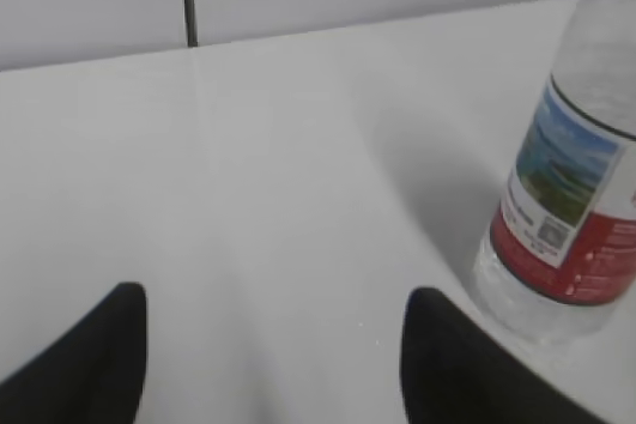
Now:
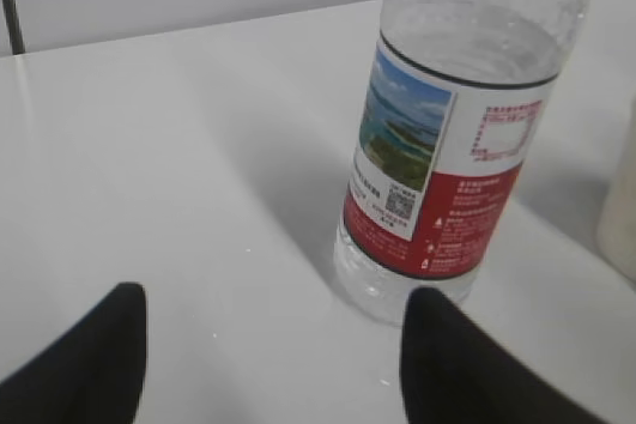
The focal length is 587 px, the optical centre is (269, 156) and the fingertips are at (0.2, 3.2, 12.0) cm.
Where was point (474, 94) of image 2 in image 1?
out of view
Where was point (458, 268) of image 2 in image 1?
[601, 298]
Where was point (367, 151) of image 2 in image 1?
[524, 182]
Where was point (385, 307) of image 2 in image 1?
[521, 320]
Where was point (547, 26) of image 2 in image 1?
out of view
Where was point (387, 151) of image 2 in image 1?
[545, 186]
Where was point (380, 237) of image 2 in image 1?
[528, 260]
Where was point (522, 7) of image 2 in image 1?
out of view
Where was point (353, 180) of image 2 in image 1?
[506, 203]
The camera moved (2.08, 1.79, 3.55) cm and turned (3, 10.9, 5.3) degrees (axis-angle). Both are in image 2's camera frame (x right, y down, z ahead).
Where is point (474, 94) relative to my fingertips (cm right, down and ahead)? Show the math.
Same point in image 1: out of view, so can't triangulate
Estimated depth ≈ 18.0 cm
Right of the camera = (x - centre x) · depth / focal length = (474 - 269) · 18.0 / 587 = 6.3 cm
Down from the camera = (y - centre y) · depth / focal length = (94 - 156) · 18.0 / 587 = -1.9 cm
From the fingertips = (right, down, depth) - fingertips = (6.3, -1.9, 18.0) - (0.2, 3.2, 12.0) = (6.1, -5.1, 6.0) cm
Would closing now pinch that exact spot? no
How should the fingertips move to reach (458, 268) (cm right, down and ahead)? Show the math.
Same point in image 1: (601, 298)
Lens distortion: small
With the camera's turn undone = (601, 298) rotated by (-3, -10.9, -5.3) degrees = (481, 293)
Parallax in y = 293 - 268 = 25 px
Pixels from centre = 293 - 156 = 137 px
Depth = (focal length · move down - pixels from centre · move ahead) / parallax = (587 · 1.79 - 137 · 3.55) / 25 = (1050.73 - 486.35) / 25 = 564.38 / 25 = 22.6 cm
Right of the camera = (x - centre x) · depth / focal length = (458 - 269) · 22.6 / 587 = 7.3 cm
Down from the camera = (y - centre y) · depth / focal length = (268 - 156) · 22.6 / 587 = 4.3 cm
From the fingertips = (right, down, depth) - fingertips = (7.3, 4.3, 22.6) - (0.2, 3.2, 12.0) = (7.1, 1.1, 10.6) cm
Would closing now pinch that exact spot? no
